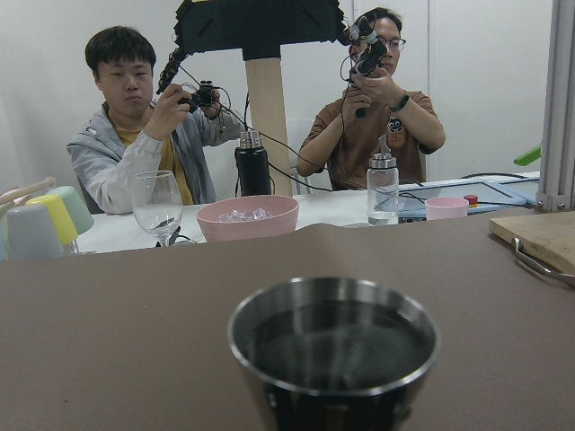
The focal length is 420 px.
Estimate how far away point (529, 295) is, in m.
0.373
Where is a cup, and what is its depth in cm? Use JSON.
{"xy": [437, 206], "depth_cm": 74.4}
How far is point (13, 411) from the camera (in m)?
0.283
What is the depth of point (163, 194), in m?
0.646
